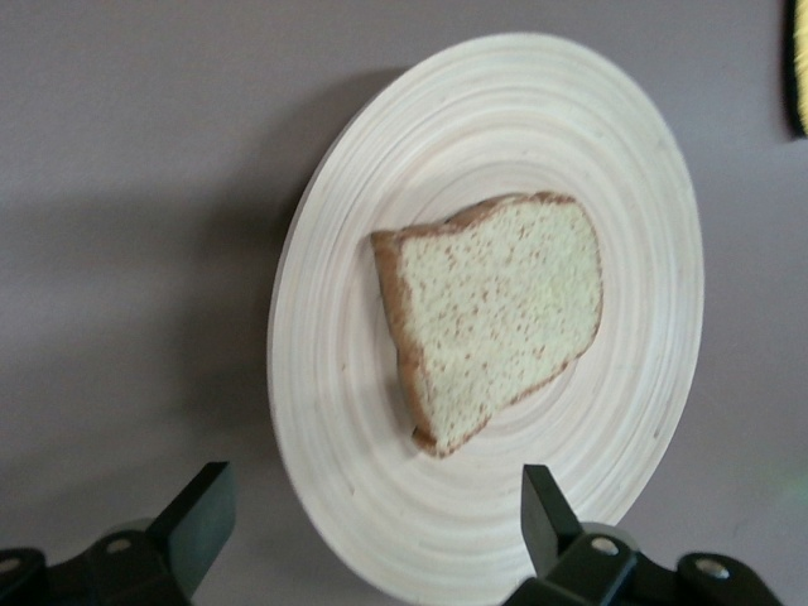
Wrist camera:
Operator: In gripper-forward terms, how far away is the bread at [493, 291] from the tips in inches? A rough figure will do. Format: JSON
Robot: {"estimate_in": 4}
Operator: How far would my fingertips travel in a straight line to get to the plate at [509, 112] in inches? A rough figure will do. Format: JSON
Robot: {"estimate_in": 8}
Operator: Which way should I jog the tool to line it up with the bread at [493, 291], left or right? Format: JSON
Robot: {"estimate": "right"}
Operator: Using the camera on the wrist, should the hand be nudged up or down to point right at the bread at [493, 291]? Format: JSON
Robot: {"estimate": "up"}
